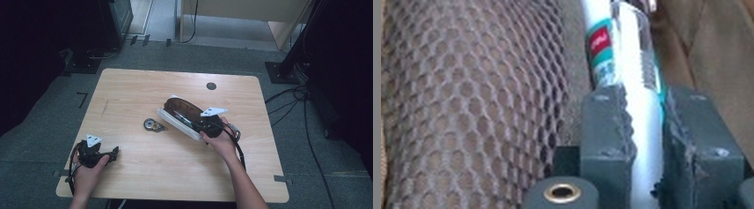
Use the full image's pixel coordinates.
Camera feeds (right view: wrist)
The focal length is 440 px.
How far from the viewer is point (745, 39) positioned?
113mm

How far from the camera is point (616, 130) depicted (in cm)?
8.3

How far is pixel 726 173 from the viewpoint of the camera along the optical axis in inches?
2.90

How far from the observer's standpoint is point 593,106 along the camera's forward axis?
0.09 metres

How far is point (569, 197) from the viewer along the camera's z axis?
0.07 m

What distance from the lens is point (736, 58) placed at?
0.12m

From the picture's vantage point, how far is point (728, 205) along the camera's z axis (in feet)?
0.24
